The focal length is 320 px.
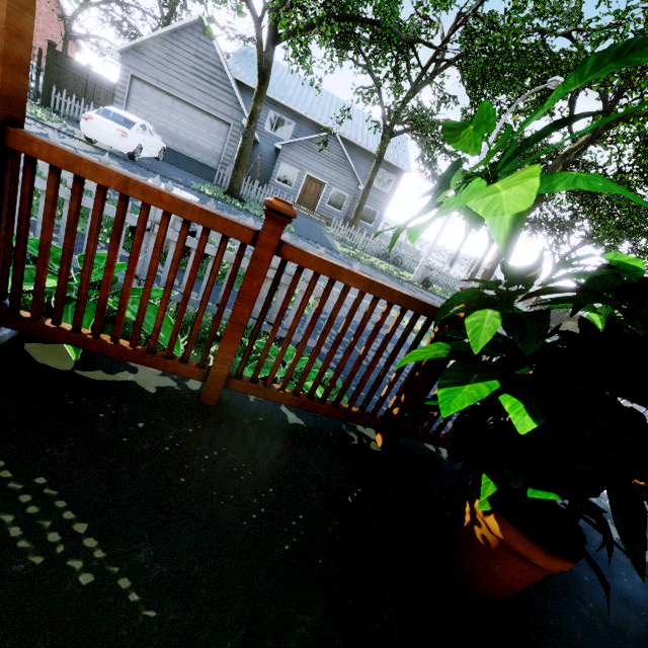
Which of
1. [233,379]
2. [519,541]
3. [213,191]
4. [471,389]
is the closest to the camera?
[471,389]

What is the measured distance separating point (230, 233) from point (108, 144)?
13937mm

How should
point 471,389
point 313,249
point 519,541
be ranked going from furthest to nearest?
point 313,249 → point 519,541 → point 471,389

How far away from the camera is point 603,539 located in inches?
45.4

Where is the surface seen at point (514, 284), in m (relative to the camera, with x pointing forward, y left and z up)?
(1.18, -0.69, 0.15)

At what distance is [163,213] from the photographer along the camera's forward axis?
1341 millimetres

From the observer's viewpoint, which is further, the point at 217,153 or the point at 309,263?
the point at 217,153

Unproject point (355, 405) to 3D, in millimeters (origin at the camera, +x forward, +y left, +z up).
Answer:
(3199, -315, -805)

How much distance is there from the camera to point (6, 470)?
3.46 ft

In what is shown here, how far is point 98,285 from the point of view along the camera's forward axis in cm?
217

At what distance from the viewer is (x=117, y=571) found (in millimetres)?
947

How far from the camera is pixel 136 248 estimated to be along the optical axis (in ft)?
4.54

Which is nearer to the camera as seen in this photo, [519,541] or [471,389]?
[471,389]

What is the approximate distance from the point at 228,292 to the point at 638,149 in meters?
22.2

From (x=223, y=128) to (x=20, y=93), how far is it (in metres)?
19.4

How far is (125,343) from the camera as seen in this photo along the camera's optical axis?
1.57 metres

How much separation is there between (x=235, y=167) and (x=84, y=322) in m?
14.3

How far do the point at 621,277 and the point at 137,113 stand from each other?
21611mm

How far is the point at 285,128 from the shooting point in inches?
966

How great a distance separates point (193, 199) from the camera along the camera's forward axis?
446 centimetres

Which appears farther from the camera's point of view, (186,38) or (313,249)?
(186,38)

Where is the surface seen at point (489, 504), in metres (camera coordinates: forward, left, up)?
(1.23, -0.63, -0.68)

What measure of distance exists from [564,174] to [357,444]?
64.0 inches
